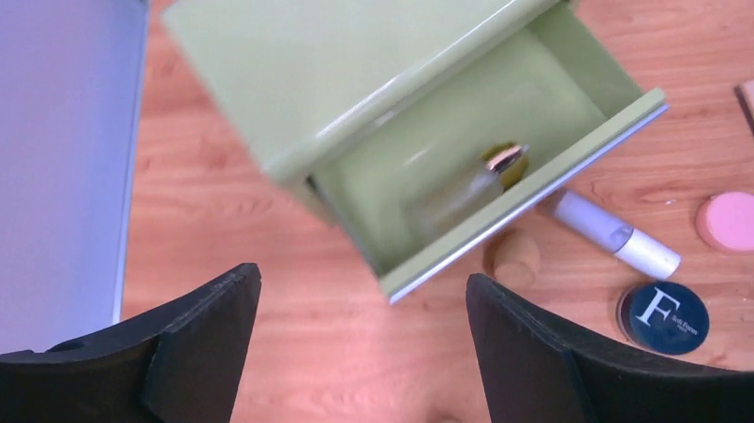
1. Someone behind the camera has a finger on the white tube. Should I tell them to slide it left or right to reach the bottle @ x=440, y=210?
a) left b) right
a) left
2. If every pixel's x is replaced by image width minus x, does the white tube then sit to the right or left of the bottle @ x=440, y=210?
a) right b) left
b) left
